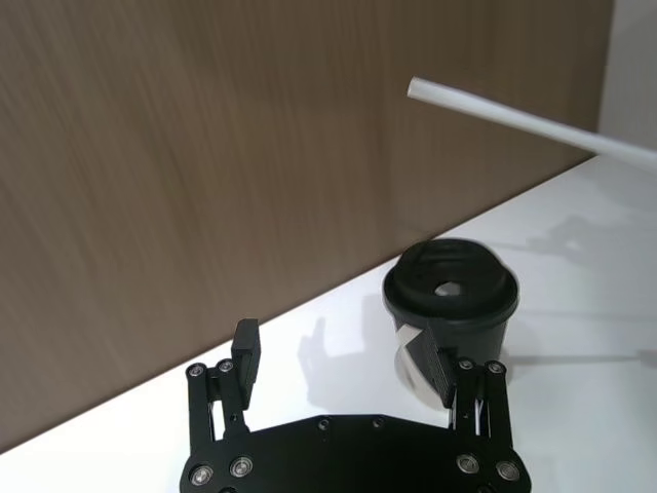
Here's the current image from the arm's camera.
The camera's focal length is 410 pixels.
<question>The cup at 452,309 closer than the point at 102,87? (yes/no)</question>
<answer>Yes</answer>
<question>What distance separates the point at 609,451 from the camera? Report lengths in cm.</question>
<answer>24.0 cm</answer>
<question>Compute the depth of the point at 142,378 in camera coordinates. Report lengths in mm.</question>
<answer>385 mm</answer>
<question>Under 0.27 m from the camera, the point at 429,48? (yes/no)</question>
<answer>No</answer>
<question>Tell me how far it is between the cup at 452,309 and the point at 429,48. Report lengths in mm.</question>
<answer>309 mm</answer>
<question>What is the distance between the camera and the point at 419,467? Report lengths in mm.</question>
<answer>104 mm</answer>
